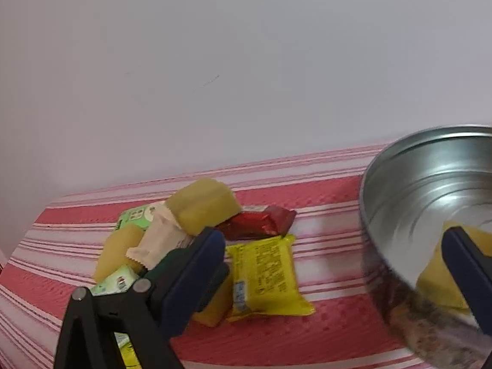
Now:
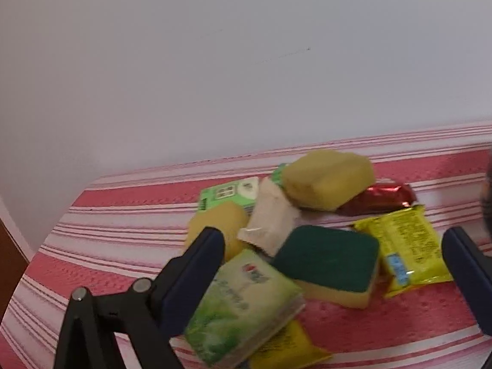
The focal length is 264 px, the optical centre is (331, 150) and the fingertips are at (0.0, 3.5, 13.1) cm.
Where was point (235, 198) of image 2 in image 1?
[140, 221]
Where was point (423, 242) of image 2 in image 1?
[272, 274]
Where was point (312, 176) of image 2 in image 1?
[181, 204]
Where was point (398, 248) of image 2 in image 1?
[246, 277]
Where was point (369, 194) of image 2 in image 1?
[237, 221]
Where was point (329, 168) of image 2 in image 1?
[195, 198]
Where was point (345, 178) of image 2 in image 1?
[205, 207]
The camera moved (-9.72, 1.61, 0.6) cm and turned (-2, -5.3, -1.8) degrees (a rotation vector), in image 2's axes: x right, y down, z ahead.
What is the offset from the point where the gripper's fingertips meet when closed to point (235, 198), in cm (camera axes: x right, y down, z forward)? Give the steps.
In image 1: (140, 221)
Lens distortion: too large to triangulate
Estimated depth ≈ 23.9 cm
Right of the camera ≈ -9.2 cm
Down from the camera ≈ 4.7 cm
From the fingertips = (right, down, depth) - fingertips = (-9.2, 4.7, 23.9) - (0.0, 3.5, 13.1) = (-9.2, 1.2, 10.8) cm
Is that point where the fingertips would close? no
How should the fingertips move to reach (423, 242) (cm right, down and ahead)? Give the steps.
In image 1: (272, 274)
Lens distortion: too large to triangulate
Estimated depth ≈ 18.1 cm
Right of the camera ≈ 6.9 cm
Down from the camera ≈ 7.0 cm
From the fingertips = (right, down, depth) - fingertips = (6.9, 7.0, 18.1) - (0.0, 3.5, 13.1) = (6.9, 3.5, 5.0) cm
Is that point where the fingertips would close? no
